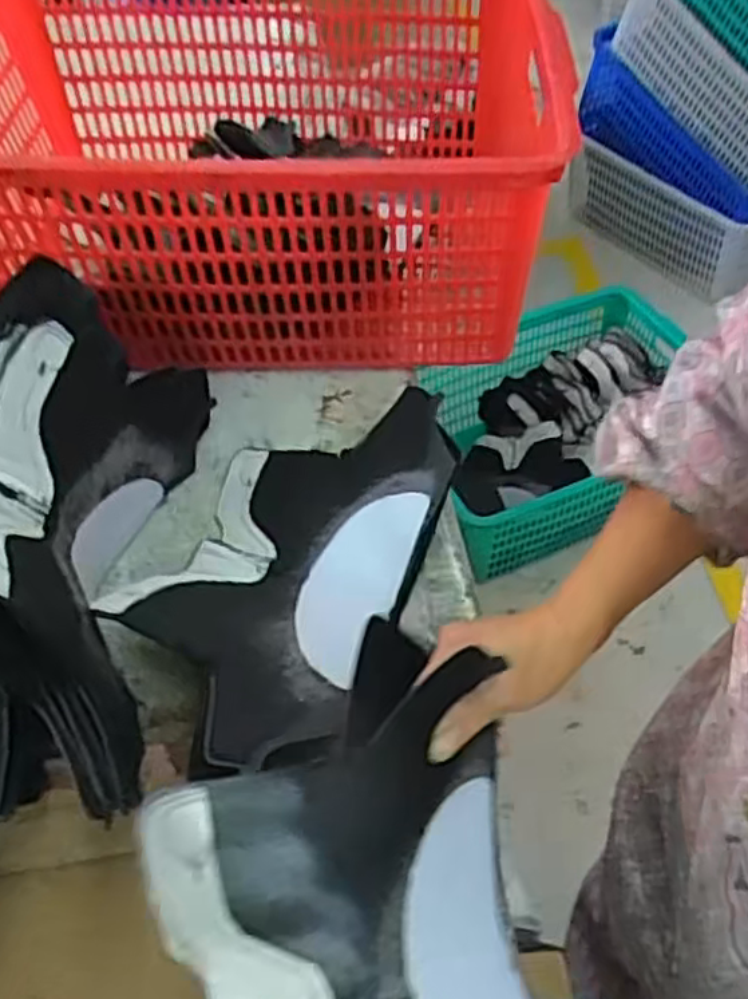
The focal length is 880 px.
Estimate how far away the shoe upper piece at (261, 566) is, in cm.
67.0
